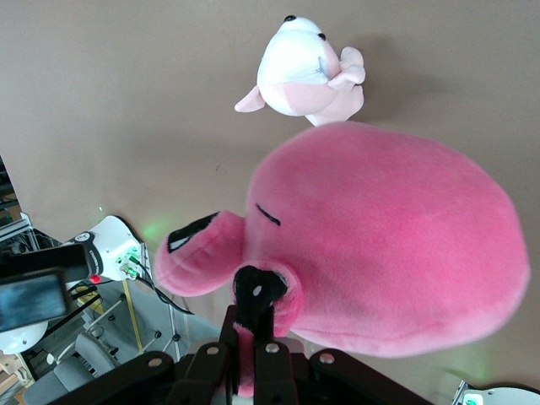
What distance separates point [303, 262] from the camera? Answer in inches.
About 7.3 in.
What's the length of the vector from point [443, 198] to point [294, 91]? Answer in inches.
Roughly 9.9 in in a straight line.
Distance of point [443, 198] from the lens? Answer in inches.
7.1 in from the camera.
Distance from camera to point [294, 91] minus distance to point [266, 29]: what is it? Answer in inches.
Something like -6.1 in.
